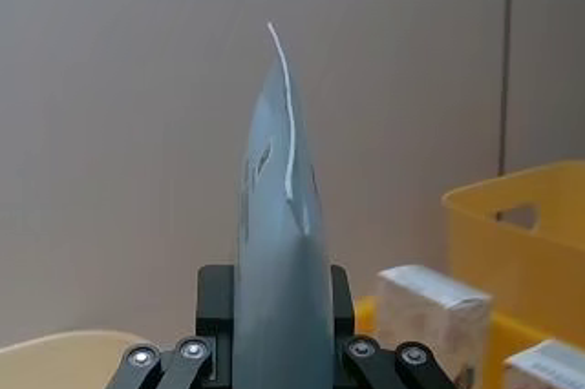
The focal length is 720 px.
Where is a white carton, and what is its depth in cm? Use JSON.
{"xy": [425, 305], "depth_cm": 41.7}
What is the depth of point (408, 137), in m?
0.58
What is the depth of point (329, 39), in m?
0.52
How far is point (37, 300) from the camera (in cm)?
42.8
